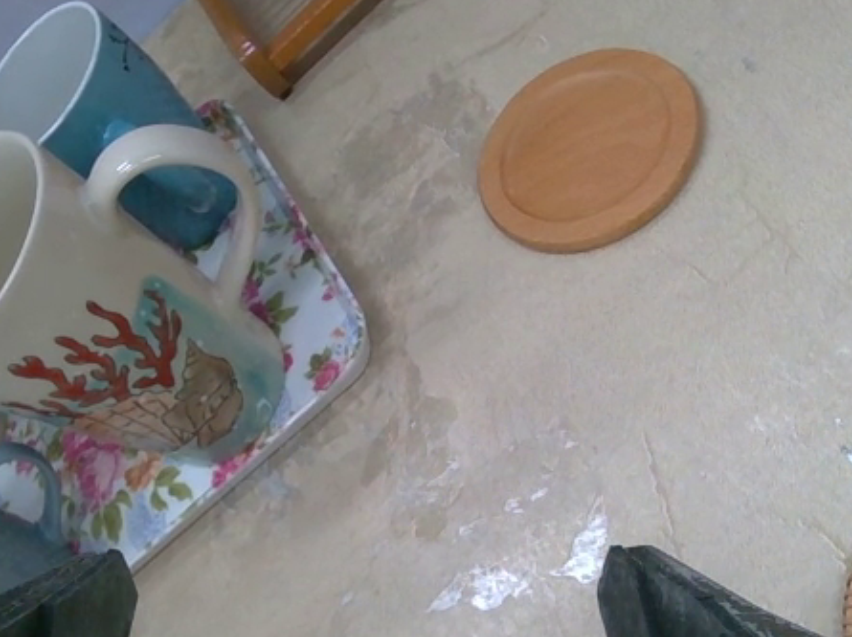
<question>The small smooth orange wooden coaster @ <594, 132>: how wide? A rough figure will do. Tell me briefly.</question>
<answer>89 millimeters or so.</answer>
<question>Length of the straight line joining the blue cup @ <115, 102> and the floral rectangular tray @ <138, 494>? A rough figure will do. Tell me briefly.</question>
<answer>Roughly 175 millimeters in a straight line.</answer>
<question>Which is farther from the spot the photo was taken from, the small smooth orange wooden coaster @ <594, 132> or the floral rectangular tray? Tell me briefly.</question>
<answer>Farther: the floral rectangular tray</answer>
<question>distance from camera to the blue cup? A rough figure will do. Tell me briefly.</question>
<answer>About 342 millimeters.</answer>
